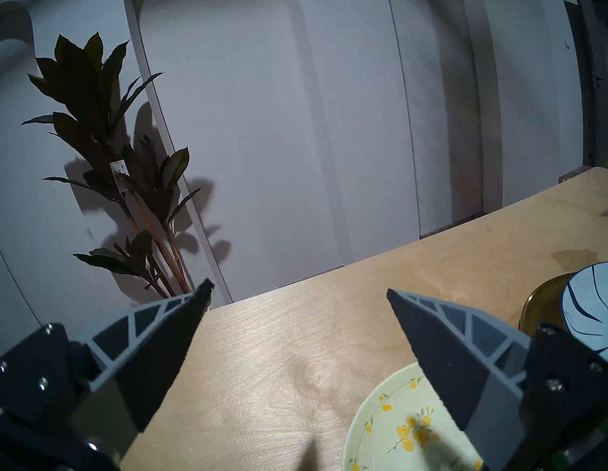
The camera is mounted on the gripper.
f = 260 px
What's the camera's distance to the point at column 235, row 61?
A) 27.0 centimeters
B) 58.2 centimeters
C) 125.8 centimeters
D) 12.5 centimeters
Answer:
C
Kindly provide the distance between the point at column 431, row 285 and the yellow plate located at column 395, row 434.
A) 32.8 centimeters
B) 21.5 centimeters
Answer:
B
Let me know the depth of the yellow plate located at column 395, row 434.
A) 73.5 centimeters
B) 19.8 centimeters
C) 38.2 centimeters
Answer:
B
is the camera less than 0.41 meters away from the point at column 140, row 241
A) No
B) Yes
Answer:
A
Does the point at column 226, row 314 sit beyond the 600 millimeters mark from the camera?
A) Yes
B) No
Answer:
B
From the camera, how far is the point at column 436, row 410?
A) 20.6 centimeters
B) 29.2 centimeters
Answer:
A
